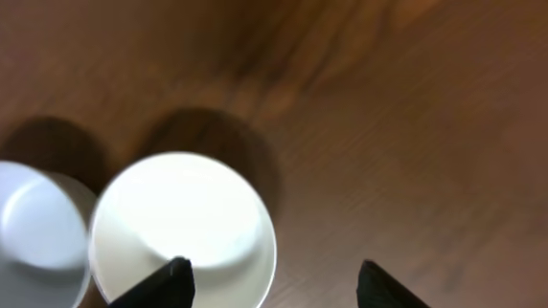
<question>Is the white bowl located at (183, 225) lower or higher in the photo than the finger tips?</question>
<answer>In the photo, the white bowl located at (183, 225) appears higher than the finger tips.</answer>
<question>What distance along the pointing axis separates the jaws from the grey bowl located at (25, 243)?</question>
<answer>Estimated 13.2 centimeters.</answer>
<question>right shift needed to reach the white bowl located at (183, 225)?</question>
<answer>No.</answer>
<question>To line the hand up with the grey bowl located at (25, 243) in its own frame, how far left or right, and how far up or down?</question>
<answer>To line the gripper up with the grey bowl located at (25, 243) in its own frame, it should move 20.3 centimeters left and 8.8 centimeters down.</answer>
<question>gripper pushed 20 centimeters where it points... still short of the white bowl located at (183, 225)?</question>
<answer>No.</answer>
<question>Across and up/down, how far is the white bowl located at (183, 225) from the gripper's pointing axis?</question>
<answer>It's 6.9 centimeters left and 6.7 centimeters down in the gripper's frame.</answer>
